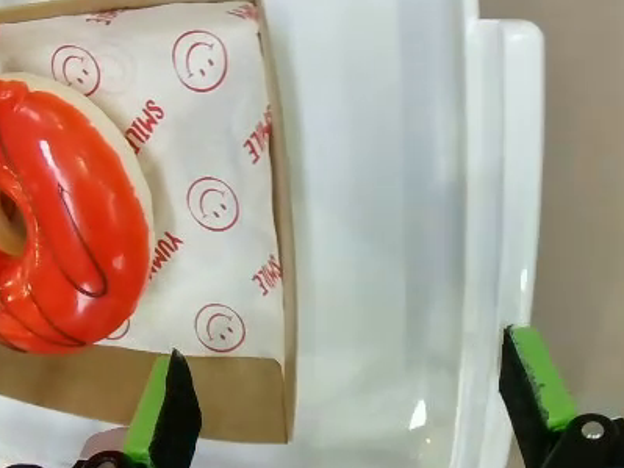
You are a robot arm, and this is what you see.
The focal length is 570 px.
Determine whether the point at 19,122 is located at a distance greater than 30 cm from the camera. No.
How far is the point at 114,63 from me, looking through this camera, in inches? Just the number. 6.4
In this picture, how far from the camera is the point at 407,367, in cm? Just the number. 18.7
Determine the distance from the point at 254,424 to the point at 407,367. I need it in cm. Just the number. 5.4
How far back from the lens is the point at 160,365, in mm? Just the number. 133
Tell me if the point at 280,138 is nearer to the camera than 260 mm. Yes.
